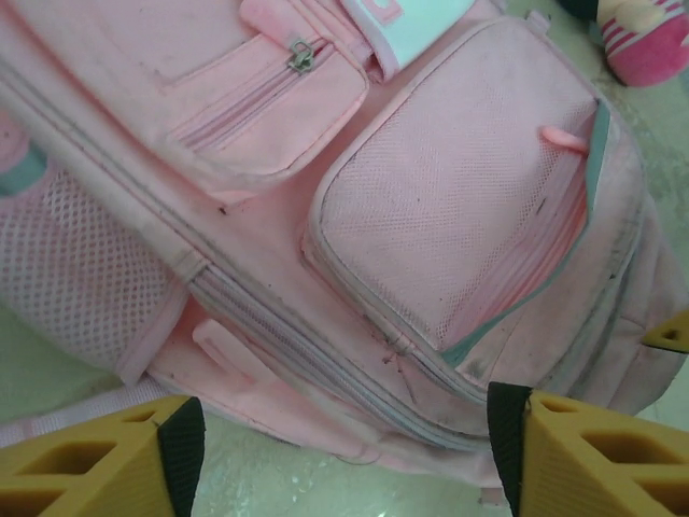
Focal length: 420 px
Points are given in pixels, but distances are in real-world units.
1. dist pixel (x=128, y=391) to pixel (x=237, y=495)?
around 68 millimetres
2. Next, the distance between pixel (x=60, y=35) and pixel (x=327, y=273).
around 138 millimetres
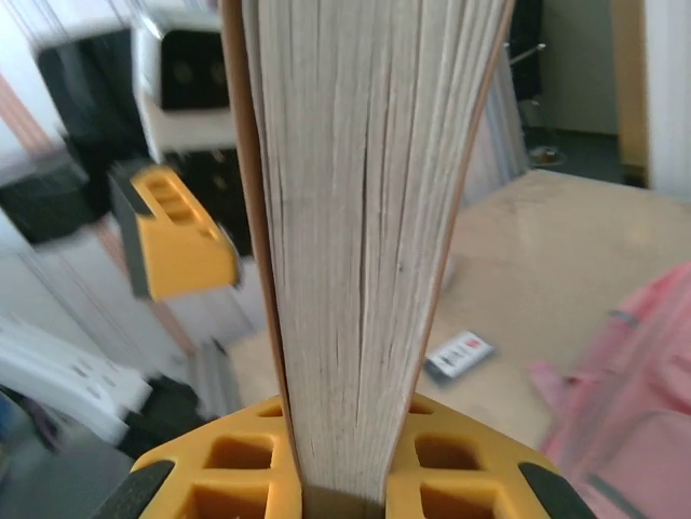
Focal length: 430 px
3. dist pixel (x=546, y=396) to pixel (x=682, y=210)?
around 384 millimetres
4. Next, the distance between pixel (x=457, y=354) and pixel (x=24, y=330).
around 481 millimetres
